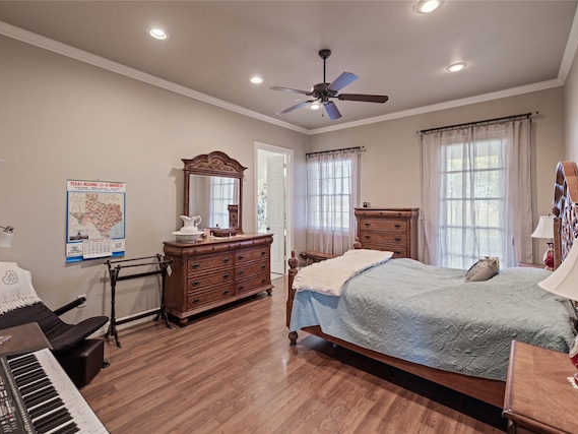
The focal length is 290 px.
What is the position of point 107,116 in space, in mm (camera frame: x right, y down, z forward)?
(-2004, -1108, 3083)

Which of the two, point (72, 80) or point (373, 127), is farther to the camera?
point (373, 127)

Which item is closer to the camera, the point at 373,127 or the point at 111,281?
the point at 111,281

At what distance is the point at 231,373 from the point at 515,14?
3763 millimetres

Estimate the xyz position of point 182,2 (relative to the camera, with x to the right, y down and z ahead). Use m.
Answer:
(-0.82, -1.64, 2.16)

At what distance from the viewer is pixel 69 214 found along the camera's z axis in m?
2.82

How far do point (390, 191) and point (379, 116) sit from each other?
1.31 meters

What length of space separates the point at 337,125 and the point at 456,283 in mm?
3742

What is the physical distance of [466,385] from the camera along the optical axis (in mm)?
1914

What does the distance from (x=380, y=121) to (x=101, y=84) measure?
13.5ft

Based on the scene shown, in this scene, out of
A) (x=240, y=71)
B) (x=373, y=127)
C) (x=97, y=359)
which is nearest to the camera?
(x=97, y=359)

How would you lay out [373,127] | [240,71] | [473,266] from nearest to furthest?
[473,266] < [240,71] < [373,127]

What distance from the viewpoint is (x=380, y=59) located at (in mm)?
3033

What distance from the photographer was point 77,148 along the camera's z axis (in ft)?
9.42

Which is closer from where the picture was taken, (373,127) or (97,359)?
(97,359)

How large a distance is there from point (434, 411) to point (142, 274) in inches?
123

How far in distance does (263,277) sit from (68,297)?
2.42m

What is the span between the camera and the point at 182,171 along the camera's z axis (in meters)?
3.77

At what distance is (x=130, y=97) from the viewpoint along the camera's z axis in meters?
3.26

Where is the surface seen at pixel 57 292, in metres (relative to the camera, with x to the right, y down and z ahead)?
(-2.29, 0.74, 2.76)

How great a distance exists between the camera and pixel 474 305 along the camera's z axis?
2.03 m

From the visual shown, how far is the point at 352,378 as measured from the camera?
238 cm

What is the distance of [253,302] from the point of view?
4183mm
